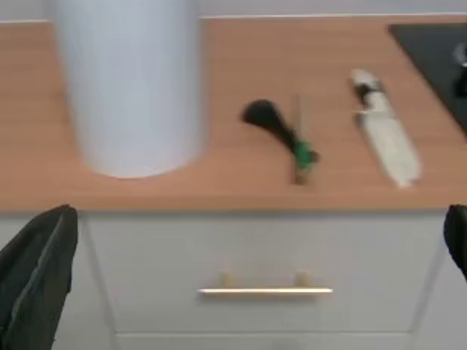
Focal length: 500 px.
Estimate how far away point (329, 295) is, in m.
0.593
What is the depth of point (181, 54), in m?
0.462
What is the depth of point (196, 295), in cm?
59.4
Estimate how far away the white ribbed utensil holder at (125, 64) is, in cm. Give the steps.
True size ≈ 12.8 cm
Opposite edges: (65, 70), (201, 57)
Apparent size = √((201 − 65)² + (70 − 57)²) = 137 px
Distance from the camera = focal length × true size ÷ apparent size = 500 × 12.8 ÷ 137 = 46.7 cm
